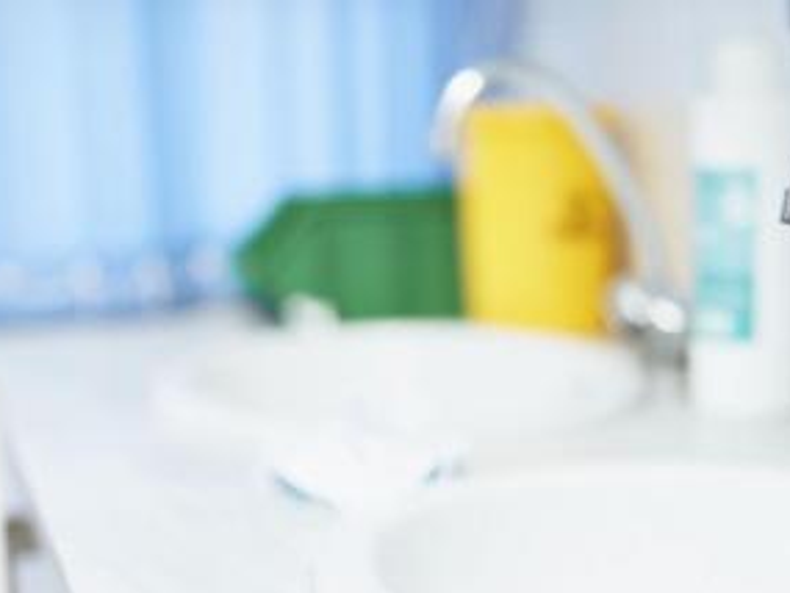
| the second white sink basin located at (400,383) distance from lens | 1.98 m. |
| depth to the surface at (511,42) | 2.28 m. |
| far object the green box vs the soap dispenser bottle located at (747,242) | The green box. |
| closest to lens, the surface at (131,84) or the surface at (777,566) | The surface at (777,566). |
